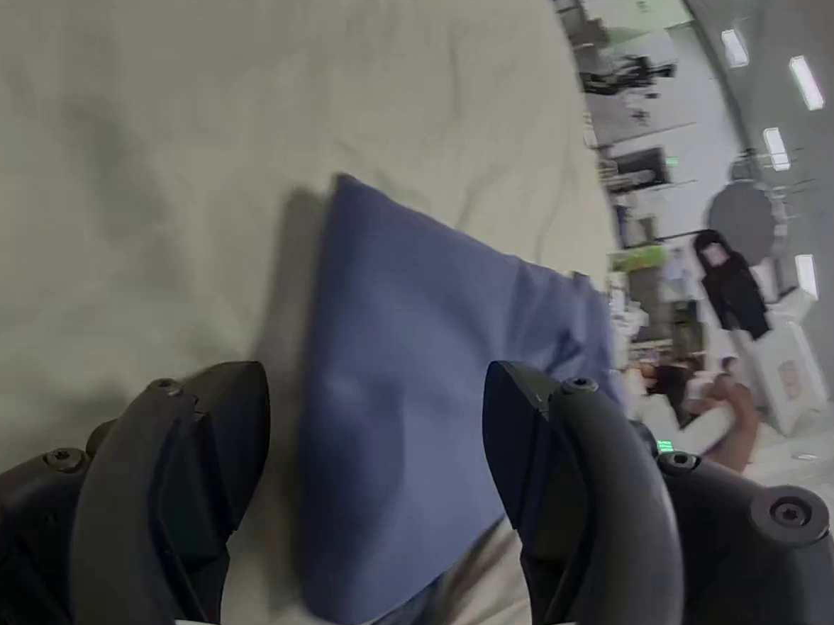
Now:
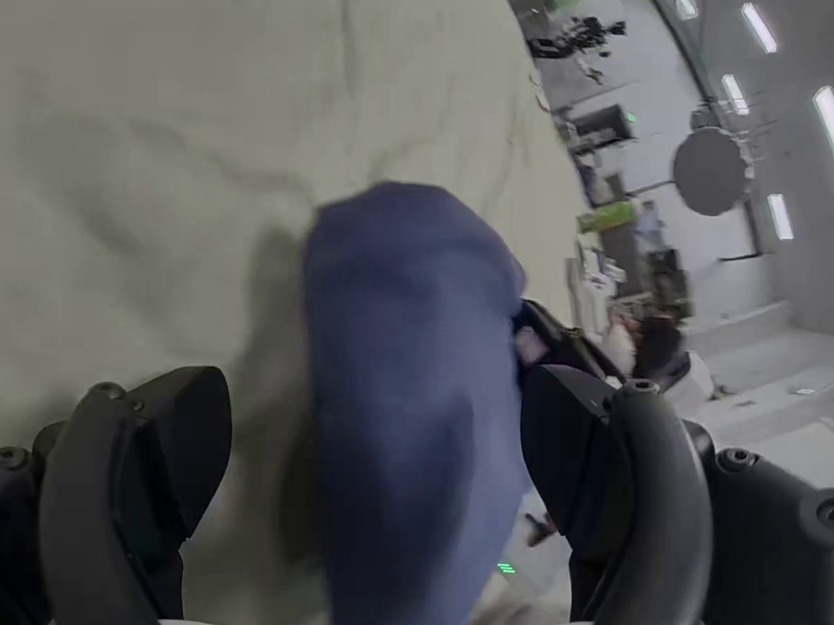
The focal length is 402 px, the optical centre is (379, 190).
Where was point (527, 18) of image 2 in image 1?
[579, 51]
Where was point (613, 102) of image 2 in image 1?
[654, 144]
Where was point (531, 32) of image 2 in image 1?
[582, 65]
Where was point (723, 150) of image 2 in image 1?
[755, 205]
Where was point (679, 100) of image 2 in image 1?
[721, 149]
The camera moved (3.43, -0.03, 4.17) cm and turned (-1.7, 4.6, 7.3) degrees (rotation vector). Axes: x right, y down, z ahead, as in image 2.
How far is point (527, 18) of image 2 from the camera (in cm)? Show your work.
Same point in image 1: (579, 51)
Lens distortion: too large to triangulate
Estimated depth ~ 494.9 cm
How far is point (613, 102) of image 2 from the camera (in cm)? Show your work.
Same point in image 1: (654, 144)
Lens distortion: too large to triangulate
Estimated depth ~ 473.7 cm
